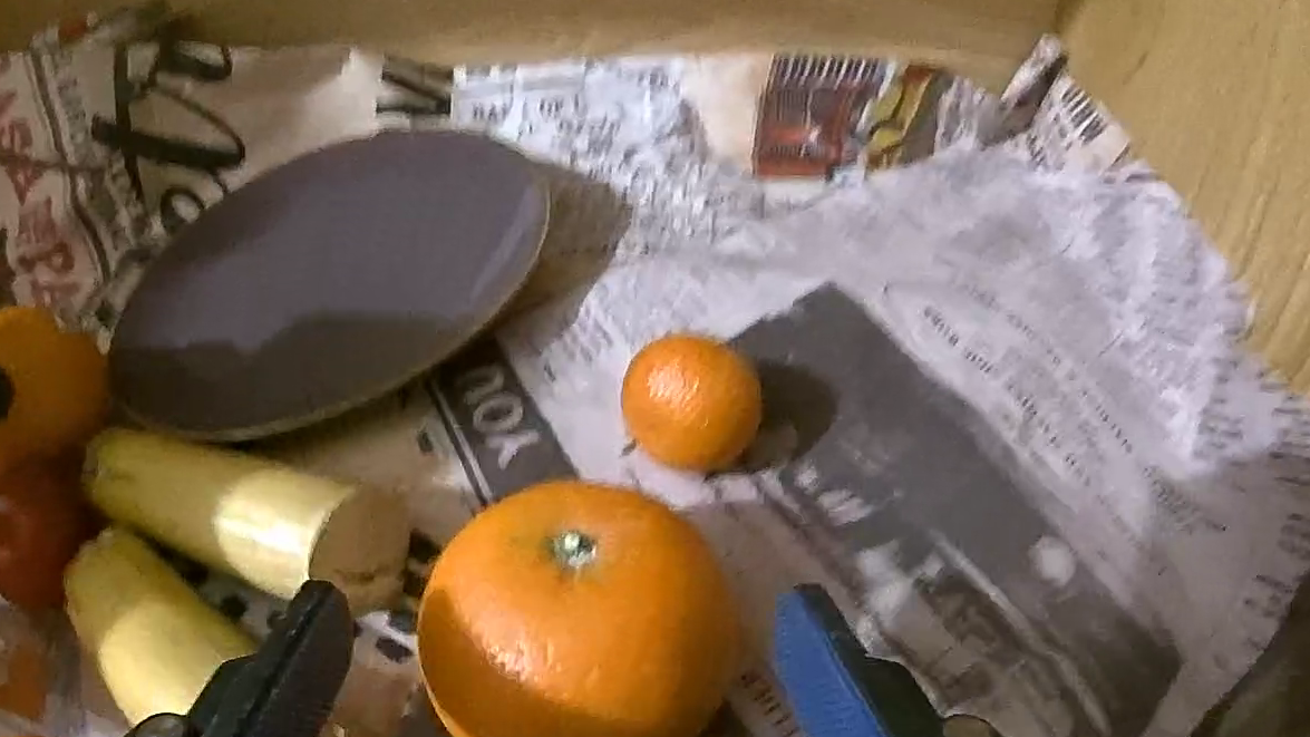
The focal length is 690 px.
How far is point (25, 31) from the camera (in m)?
0.33
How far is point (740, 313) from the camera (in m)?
0.22
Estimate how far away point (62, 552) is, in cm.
17.0
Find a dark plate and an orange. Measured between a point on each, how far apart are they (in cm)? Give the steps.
Dark plate: at (333, 279), depth: about 27.5 cm
Orange: at (575, 621), depth: about 11.4 cm
Gap in the image plane: about 13.5 cm
Depth gap = 27.5 - 11.4 = 16.1 cm
Distance = sqrt(gap in the image plane^2 + depth gap^2) = sqrt(13.5^2 + 16.1^2) = 21.0 cm
